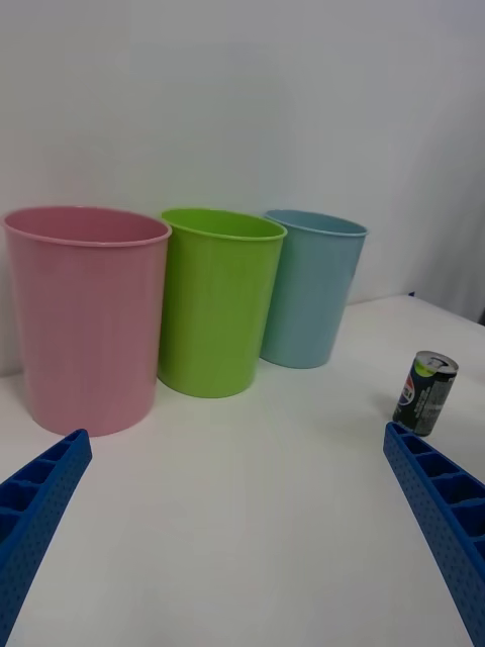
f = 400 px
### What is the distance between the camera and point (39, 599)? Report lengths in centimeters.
27.7

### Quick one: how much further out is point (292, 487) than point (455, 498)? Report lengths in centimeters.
29.3

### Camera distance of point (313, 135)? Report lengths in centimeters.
66.3

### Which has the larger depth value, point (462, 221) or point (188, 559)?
point (462, 221)

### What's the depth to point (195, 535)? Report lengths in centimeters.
34.3

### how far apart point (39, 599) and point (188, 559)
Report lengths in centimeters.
10.8

